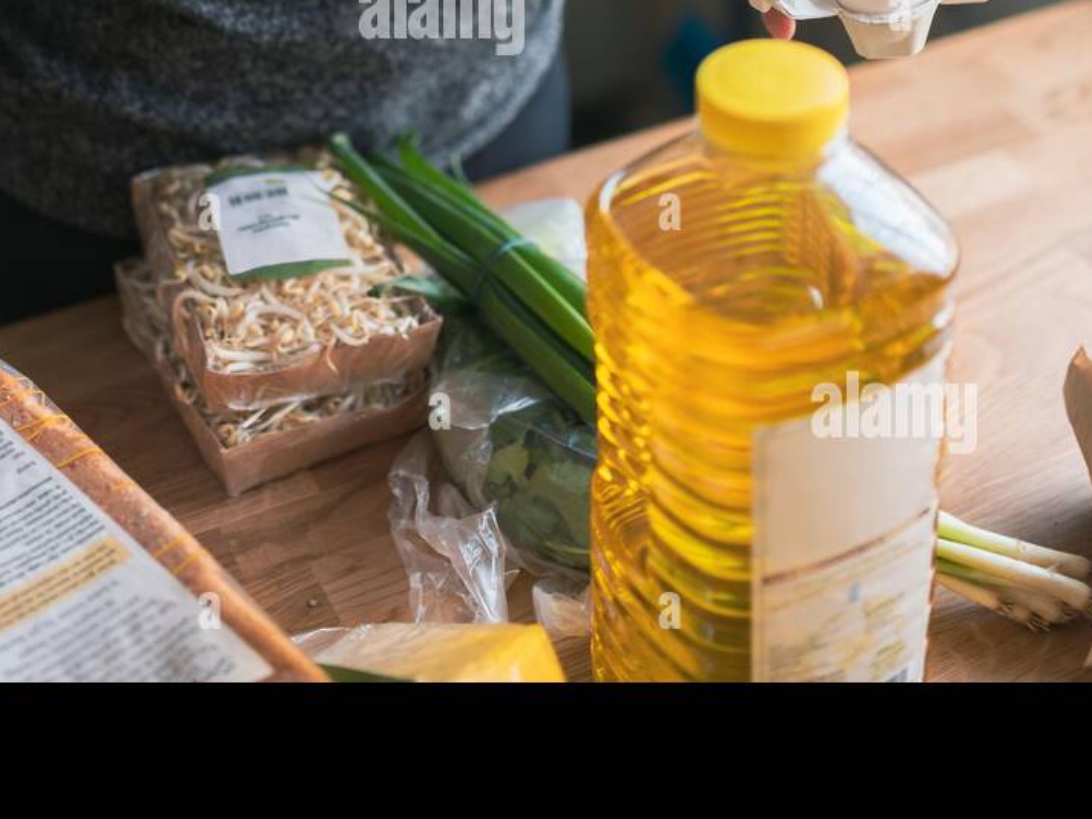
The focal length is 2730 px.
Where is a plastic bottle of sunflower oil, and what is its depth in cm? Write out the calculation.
Location: (767, 393)
Opposite edges: (761, 680), (773, 45)
Size in pixels = √((773 - 761)² + (680 - 45)²) = 635 px
True size ≈ 19.7 cm
Depth = focal length × true size / size in pixels = 2730 × 19.7 / 635 = 84.7 cm
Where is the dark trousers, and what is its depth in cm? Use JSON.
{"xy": [89, 259], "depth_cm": 124.5}
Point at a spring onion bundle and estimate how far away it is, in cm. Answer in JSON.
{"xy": [566, 361], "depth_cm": 103.1}
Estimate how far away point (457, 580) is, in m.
0.999
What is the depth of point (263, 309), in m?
1.061
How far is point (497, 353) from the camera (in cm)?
106.3
